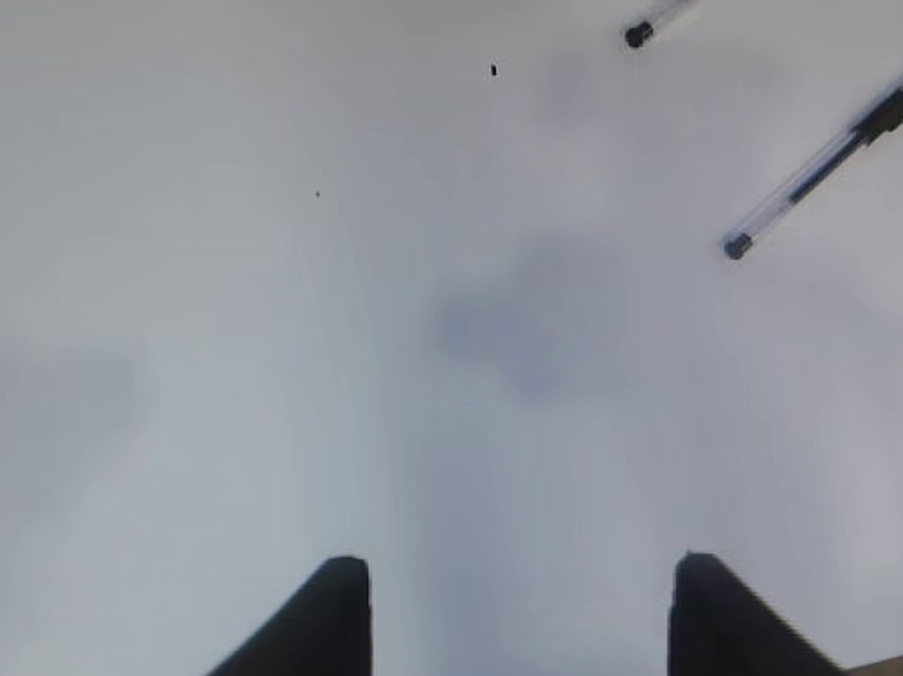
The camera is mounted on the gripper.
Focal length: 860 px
Shift the hand to face the pen near (844, 151): how much over and up or down, in mm? 144 millimeters to the right, then 35 millimeters up.
what's the forward distance to the pen near (844, 151) from the fingertips along the gripper's pointing direction
(Unit: mm) 294 millimeters.
